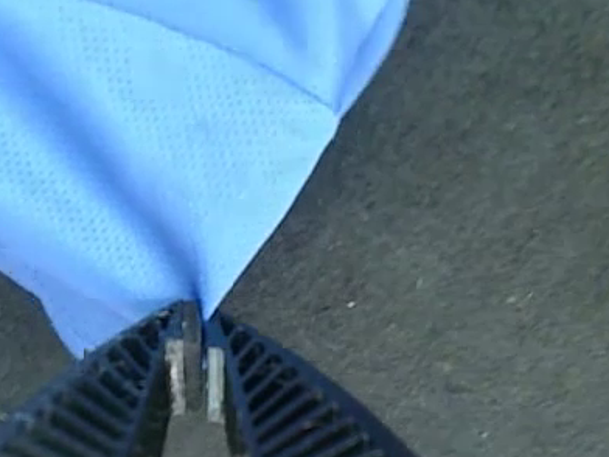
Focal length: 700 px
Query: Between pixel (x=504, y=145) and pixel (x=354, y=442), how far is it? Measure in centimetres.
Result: About 8.3 centimetres.
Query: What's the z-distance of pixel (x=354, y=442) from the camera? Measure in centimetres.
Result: About 9.6 centimetres.
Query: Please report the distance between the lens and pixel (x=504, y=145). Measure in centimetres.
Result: About 15.5 centimetres.
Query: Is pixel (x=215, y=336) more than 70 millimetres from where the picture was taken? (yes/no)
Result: Yes.
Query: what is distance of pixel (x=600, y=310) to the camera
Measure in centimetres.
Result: About 17.6 centimetres.
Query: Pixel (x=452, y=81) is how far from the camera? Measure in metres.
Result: About 0.148 metres.
